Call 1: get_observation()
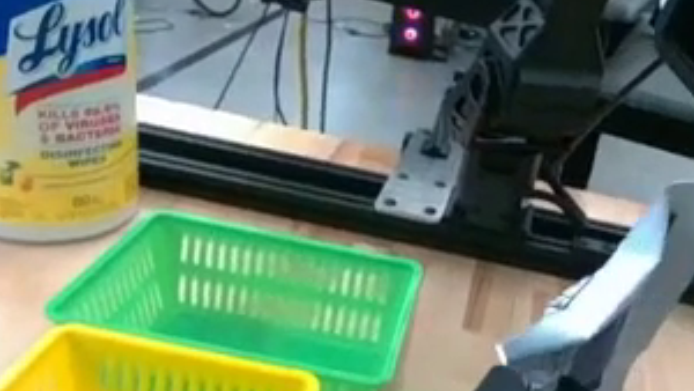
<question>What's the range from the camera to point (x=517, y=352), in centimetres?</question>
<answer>9.8 centimetres</answer>
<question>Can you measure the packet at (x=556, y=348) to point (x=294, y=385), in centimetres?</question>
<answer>23.0 centimetres</answer>
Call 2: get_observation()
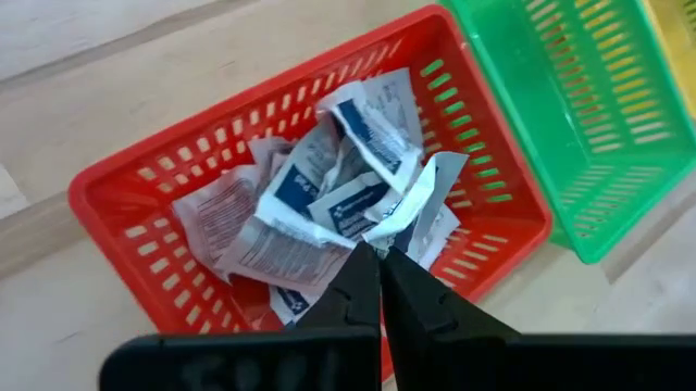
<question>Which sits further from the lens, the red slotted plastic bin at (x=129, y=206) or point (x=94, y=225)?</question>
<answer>The red slotted plastic bin at (x=129, y=206)</answer>
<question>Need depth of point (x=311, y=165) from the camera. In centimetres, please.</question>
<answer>14.6 centimetres</answer>
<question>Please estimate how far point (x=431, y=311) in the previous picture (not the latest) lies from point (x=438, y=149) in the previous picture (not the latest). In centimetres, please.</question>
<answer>20.9 centimetres</answer>
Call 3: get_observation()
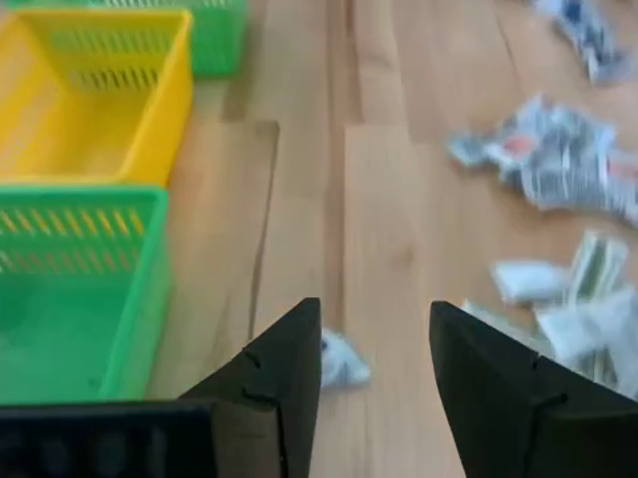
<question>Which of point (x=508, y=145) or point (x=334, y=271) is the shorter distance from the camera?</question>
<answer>Point (x=334, y=271)</answer>
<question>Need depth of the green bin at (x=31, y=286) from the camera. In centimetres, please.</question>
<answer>22.0 centimetres</answer>
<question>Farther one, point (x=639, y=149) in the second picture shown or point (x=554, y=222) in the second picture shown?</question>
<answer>Point (x=639, y=149) in the second picture shown</answer>
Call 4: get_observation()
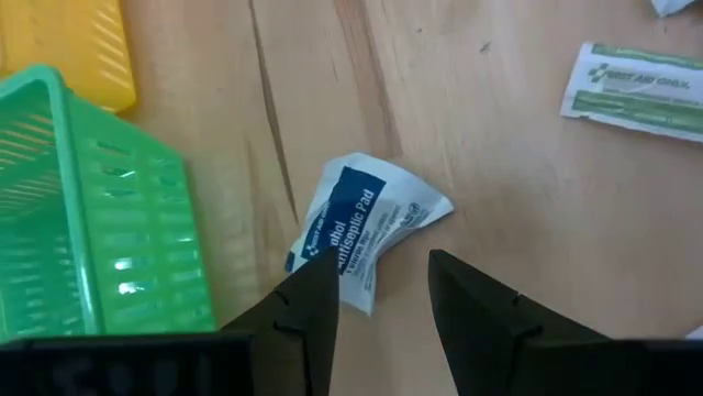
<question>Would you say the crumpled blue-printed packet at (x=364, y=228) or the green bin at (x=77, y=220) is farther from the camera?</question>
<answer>The crumpled blue-printed packet</answer>
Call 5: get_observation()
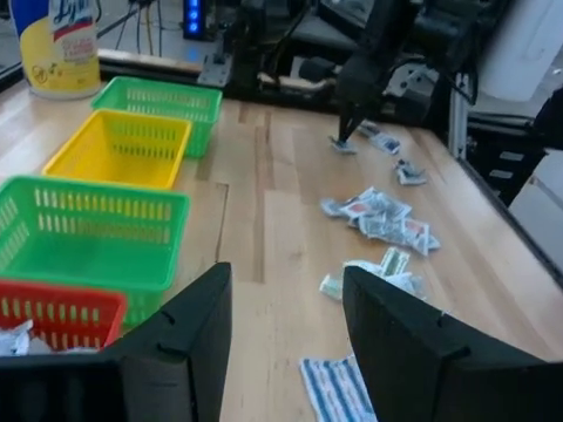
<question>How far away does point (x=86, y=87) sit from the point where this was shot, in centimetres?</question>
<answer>57.4 centimetres</answer>
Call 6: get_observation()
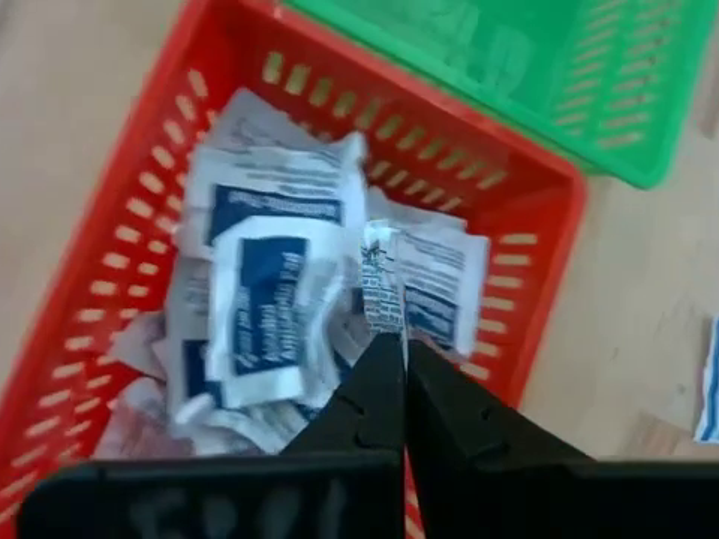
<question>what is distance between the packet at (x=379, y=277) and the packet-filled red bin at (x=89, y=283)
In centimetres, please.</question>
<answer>6.6 centimetres</answer>
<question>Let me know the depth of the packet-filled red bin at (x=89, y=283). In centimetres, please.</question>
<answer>10.9 centimetres</answer>
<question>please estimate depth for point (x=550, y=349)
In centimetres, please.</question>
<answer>19.8 centimetres</answer>
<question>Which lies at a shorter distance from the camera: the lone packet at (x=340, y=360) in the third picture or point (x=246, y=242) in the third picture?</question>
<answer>The lone packet at (x=340, y=360) in the third picture</answer>
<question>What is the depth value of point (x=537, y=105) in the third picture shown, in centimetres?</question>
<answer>29.1 centimetres</answer>
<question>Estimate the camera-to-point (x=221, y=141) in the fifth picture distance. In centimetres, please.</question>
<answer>54.7 centimetres</answer>
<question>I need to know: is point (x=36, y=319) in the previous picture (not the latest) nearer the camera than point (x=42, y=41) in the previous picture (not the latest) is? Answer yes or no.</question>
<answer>Yes</answer>
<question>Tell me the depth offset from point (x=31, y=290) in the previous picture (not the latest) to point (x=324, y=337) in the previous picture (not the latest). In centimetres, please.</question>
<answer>8.5 centimetres</answer>
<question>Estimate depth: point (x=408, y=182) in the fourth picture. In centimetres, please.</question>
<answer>11.9 centimetres</answer>
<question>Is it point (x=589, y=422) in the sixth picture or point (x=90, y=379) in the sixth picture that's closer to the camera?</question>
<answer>Point (x=90, y=379) in the sixth picture</answer>
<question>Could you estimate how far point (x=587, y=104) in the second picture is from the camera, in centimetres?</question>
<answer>22.6 centimetres</answer>
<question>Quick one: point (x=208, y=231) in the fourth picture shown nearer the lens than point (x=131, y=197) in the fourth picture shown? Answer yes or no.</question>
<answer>No</answer>
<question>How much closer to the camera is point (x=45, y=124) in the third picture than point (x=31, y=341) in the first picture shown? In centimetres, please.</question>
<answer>12.7 centimetres</answer>
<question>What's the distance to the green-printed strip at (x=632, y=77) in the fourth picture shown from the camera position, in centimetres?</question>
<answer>9.8 centimetres</answer>
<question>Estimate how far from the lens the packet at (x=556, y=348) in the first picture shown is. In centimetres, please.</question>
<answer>9.7 centimetres</answer>
